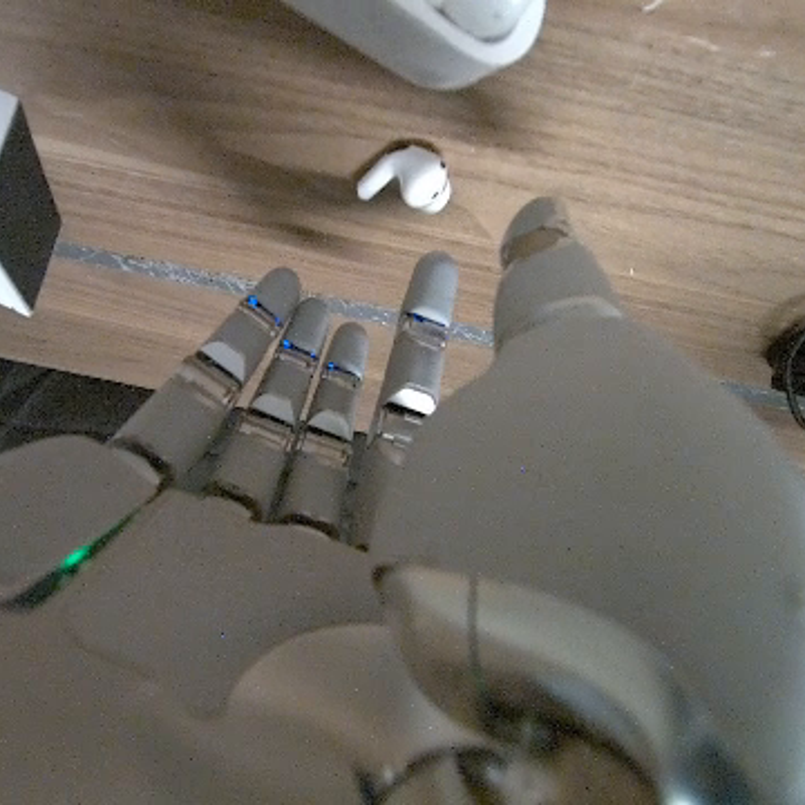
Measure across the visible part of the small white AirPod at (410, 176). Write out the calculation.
Physical size: about 2.6 cm
Opposite edges: (372, 169), (447, 184)
Size in pixels = sqrt((447 - 372)^2 + (184 - 169)^2) = 76 px
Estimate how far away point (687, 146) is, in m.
0.138
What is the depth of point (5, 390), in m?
0.517
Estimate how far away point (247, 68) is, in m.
0.140
